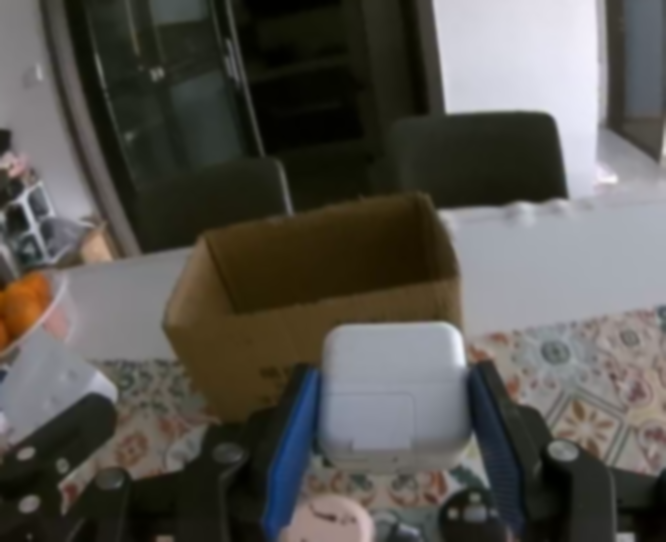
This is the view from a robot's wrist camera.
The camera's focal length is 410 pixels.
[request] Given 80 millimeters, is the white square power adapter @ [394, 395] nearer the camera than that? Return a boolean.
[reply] false
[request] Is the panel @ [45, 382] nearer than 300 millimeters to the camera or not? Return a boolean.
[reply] true
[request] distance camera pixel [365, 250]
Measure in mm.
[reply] 425
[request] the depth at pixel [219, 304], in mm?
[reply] 430
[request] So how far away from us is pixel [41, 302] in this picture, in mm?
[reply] 563
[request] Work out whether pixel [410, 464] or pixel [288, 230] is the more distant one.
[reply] pixel [288, 230]
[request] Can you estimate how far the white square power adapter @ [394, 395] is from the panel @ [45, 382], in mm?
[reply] 145
